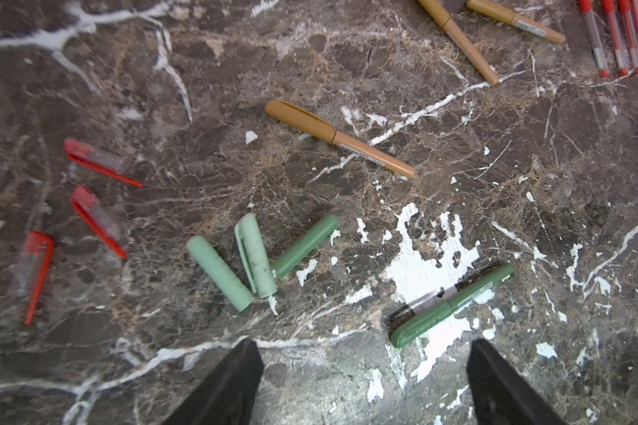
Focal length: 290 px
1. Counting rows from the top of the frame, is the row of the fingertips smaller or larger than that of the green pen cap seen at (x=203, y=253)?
larger
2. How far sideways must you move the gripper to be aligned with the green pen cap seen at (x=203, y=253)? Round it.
left by 4 inches
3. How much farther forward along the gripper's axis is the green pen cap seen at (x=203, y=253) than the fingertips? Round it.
~4 inches
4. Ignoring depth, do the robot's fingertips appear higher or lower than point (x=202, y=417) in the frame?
higher
